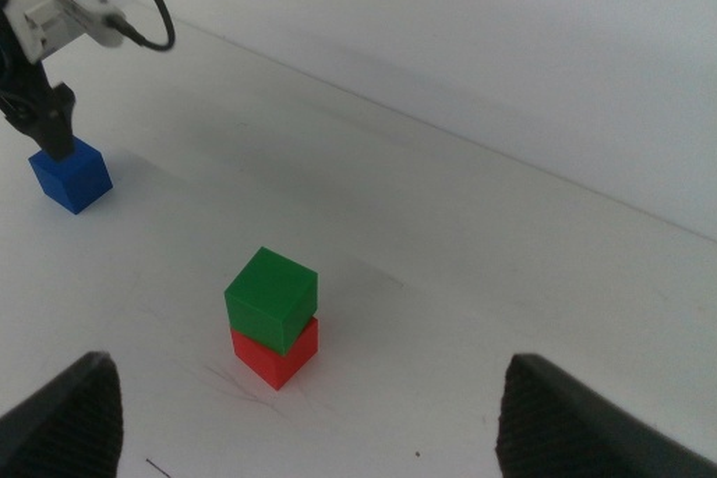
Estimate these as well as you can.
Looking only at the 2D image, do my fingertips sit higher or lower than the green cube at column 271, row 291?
Lower.

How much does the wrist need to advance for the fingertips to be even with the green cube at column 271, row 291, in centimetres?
31

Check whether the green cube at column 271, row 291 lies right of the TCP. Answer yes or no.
No.

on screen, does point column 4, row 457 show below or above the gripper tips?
Below.

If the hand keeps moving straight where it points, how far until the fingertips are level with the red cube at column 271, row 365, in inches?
13

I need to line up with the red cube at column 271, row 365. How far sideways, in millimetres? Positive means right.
-12

